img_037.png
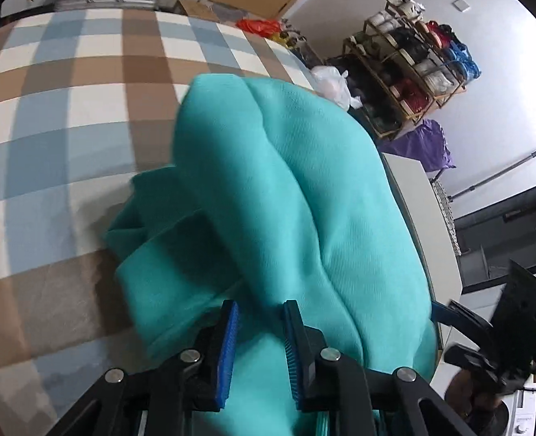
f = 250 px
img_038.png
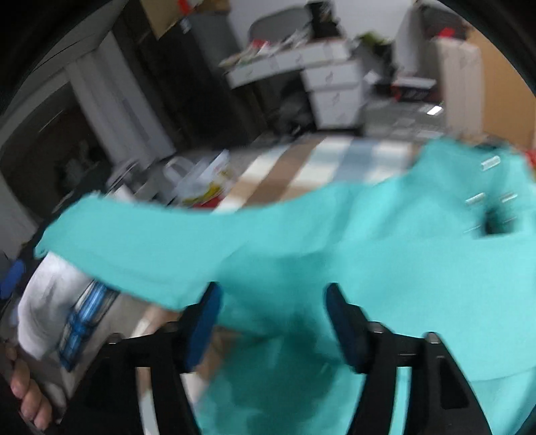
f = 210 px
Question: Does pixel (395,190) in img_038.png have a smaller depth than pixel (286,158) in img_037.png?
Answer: No

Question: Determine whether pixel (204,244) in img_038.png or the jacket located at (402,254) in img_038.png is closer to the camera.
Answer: The jacket located at (402,254) in img_038.png

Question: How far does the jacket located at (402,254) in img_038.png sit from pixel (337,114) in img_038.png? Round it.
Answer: 50 inches

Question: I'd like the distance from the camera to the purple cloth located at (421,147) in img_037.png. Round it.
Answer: 40 inches

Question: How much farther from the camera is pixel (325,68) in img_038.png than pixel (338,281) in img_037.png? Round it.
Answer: 31 inches

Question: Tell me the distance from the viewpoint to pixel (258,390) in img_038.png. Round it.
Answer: 5 inches

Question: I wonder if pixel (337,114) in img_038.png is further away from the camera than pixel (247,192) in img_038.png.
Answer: Yes

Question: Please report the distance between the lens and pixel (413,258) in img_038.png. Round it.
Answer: 6 inches

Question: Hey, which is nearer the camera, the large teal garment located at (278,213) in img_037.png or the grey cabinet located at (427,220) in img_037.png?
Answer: The large teal garment

